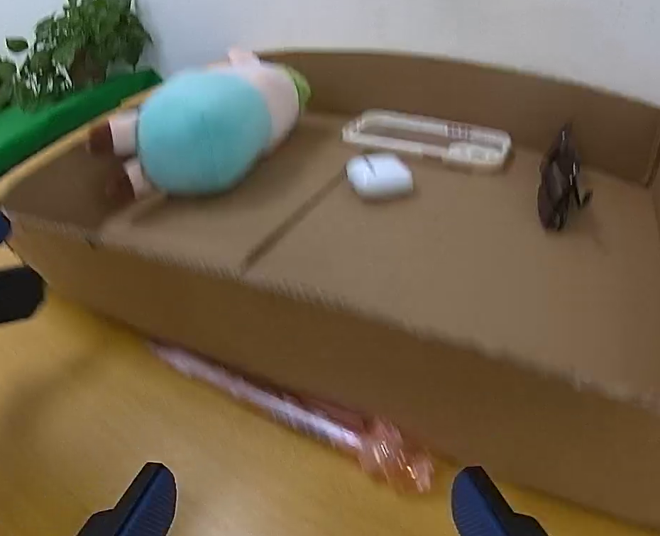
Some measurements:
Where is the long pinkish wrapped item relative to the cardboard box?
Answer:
Next to the box, on the table
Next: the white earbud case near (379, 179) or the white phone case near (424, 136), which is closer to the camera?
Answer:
the white earbud case
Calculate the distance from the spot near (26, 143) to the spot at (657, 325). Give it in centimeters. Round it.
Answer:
approx. 126 cm
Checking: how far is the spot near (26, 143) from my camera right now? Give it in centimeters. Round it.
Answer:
approx. 91 cm
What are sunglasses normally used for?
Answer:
They shield the eyes from bright sunlight.
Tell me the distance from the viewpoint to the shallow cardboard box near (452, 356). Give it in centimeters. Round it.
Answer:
approx. 11 cm
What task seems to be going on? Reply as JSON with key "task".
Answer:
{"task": "picking up or placing items at a cardboard box"}
